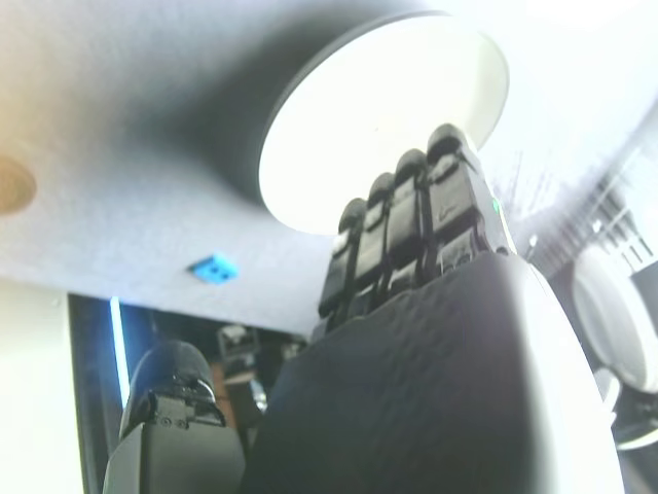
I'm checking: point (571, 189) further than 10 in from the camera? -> yes
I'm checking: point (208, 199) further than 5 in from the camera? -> yes
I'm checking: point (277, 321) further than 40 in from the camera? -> no
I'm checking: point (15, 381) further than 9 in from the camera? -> yes
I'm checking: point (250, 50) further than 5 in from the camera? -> yes
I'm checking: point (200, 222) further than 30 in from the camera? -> no
